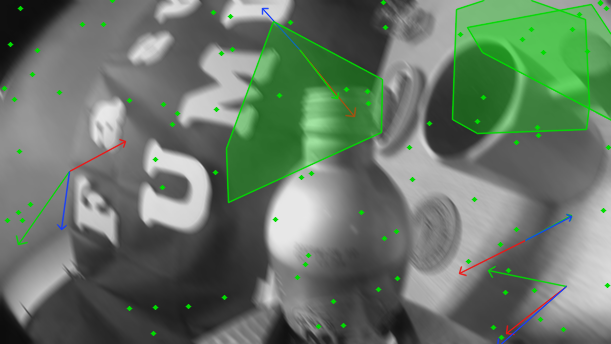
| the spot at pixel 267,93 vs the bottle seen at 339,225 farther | spot at pixel 267,93 |
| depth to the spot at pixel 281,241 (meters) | 0.09 |
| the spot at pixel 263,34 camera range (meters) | 0.73 |
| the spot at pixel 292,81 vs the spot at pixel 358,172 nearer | spot at pixel 358,172 |
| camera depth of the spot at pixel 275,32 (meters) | 0.73 |
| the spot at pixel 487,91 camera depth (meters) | 0.13 |
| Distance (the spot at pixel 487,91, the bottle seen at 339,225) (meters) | 0.16 |
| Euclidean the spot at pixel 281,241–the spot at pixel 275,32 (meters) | 0.87 |
